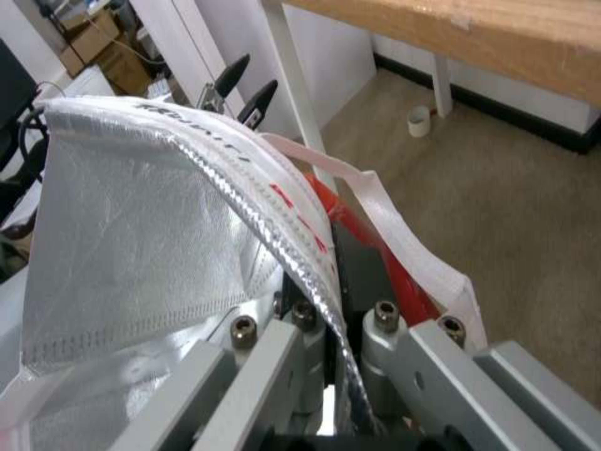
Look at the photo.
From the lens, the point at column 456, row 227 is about 93.3 cm away.
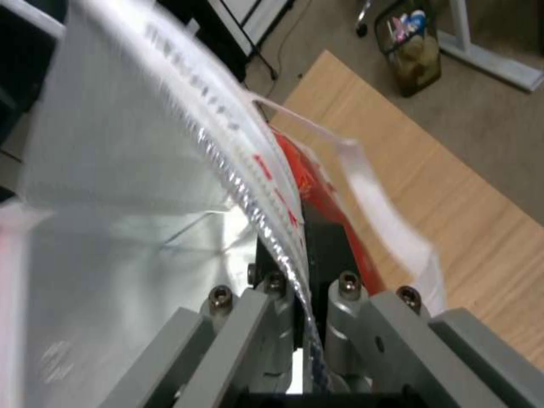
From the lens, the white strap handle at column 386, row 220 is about 40.8 cm away.
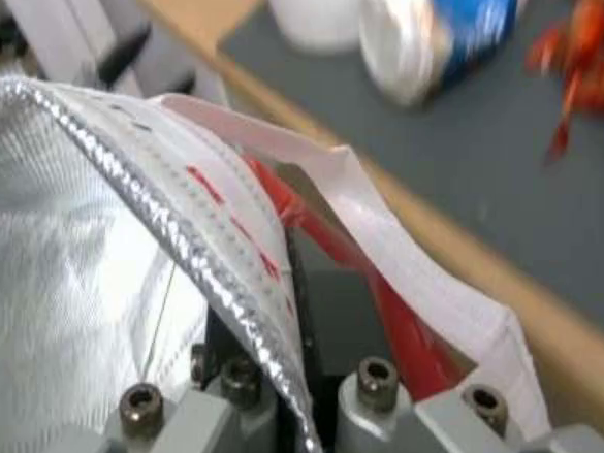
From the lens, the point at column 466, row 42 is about 39.0 cm away.
